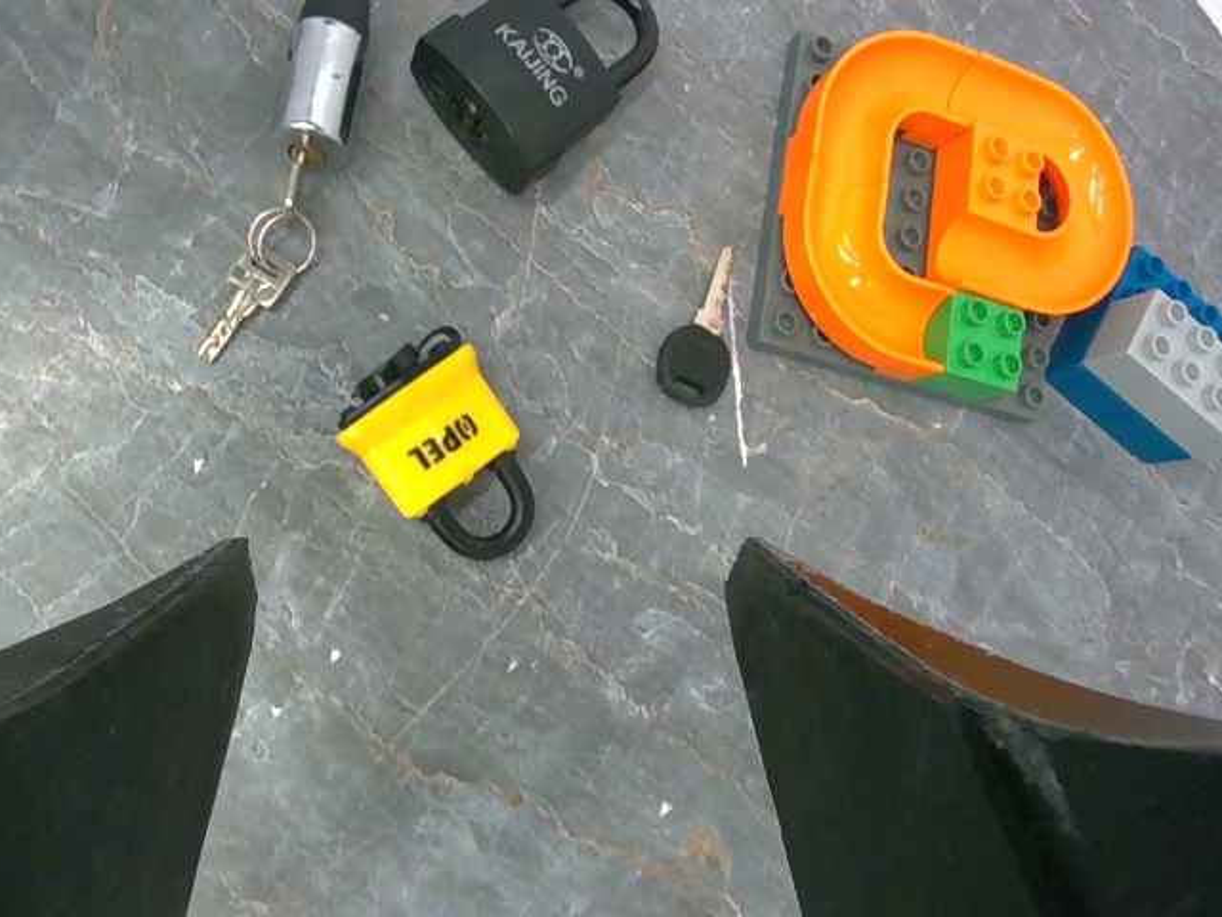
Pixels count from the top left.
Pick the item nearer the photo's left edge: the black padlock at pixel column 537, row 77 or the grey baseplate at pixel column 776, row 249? The black padlock.
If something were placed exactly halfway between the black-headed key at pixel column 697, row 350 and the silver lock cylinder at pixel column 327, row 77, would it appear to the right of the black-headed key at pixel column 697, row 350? No.
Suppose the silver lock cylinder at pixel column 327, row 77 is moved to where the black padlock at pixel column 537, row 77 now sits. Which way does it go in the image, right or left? Right.
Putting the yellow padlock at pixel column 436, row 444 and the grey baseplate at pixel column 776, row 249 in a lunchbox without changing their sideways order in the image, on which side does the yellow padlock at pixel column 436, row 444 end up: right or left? Left.
